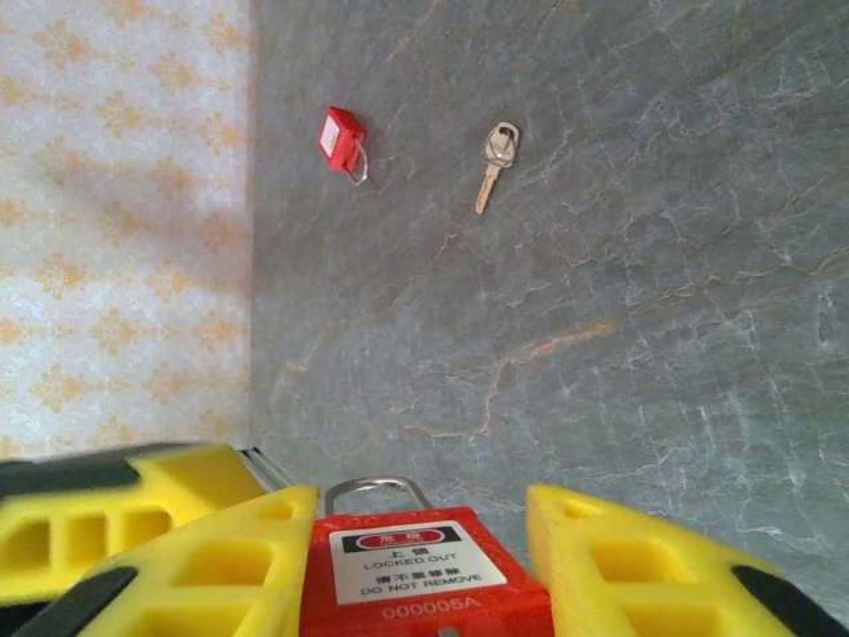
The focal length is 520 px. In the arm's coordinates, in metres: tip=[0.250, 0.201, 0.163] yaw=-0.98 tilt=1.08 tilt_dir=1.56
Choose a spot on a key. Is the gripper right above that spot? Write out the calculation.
Key: pixel (498, 159)
Where the gripper would land: (431, 509)
Offset right in the picture: about -0.140 m (measured parallel to the ground, though from here the point appears right of the landing spot)
Offset up in the picture: about 0.136 m
Picture right, in the arm's axes = (cos(yaw), sin(yaw)) = (cos(-0.98), sin(-0.98)) = (0.557, -0.830)
Picture up, in the arm's axes = (-sin(yaw), cos(yaw)) = (0.830, 0.557)
Move = offset right * picture right + offset up * picture up = -0.140 * (0.557, -0.830) + 0.136 * (0.830, 0.557) = (0.035, 0.192) m
New position = tip + move = (0.250, 0.201) + (0.035, 0.192) = (0.285, 0.393) m
Length of the move = sqrt(0.035^2 + 0.192^2) = 0.195 m
Lined up (within 0.02 m)? 0.195 >= 0.02, so no
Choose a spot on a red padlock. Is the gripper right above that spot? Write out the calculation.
Red padlock: pixel (342, 140)
Where the gripper would land: (431, 509)
Offset right in the picture: about -0.307 m
Offset up in the picture: about 0.200 m
Picture right, in the arm's axes = (cos(yaw), sin(yaw)) = (cos(-0.98), sin(-0.98)) = (0.557, -0.830)
Picture up, in the arm's axes = (-sin(yaw), cos(yaw)) = (0.830, 0.557)
Move = offset right * picture right + offset up * picture up = -0.307 * (0.557, -0.830) + 0.200 * (0.830, 0.557) = (-0.005, 0.366) m
New position = tip + move = (0.250, 0.201) + (-0.005, 0.366) = (0.245, 0.567) m
Length of the move = sqrt((-0.005)^2 + 0.366^2) = 0.366 m
Lined up (within 0.02 m)? 0.366 >= 0.02, so no
